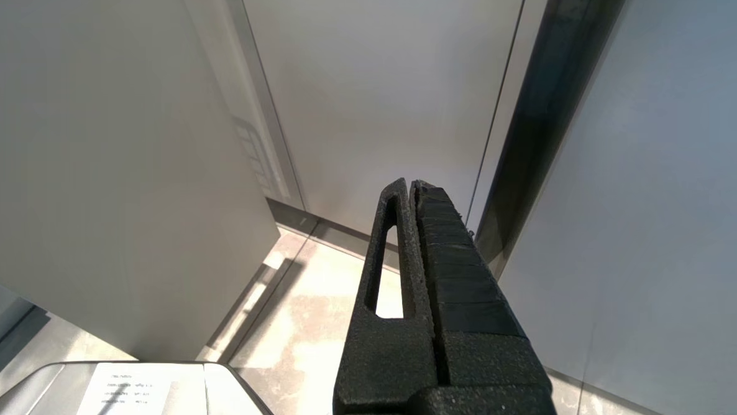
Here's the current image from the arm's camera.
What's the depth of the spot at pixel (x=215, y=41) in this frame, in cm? Approximately 55.2 cm.
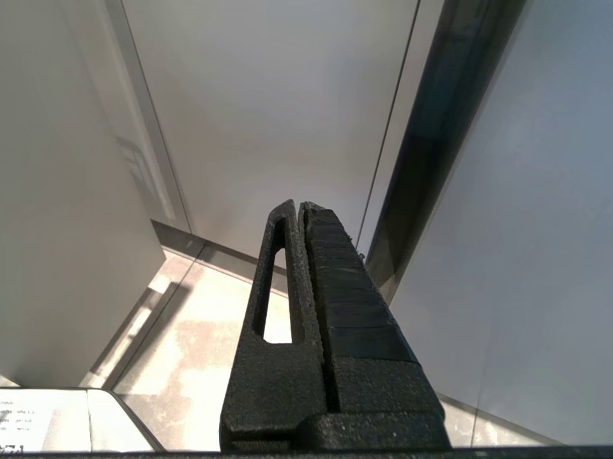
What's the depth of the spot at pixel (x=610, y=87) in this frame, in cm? Approximately 28.0 cm.
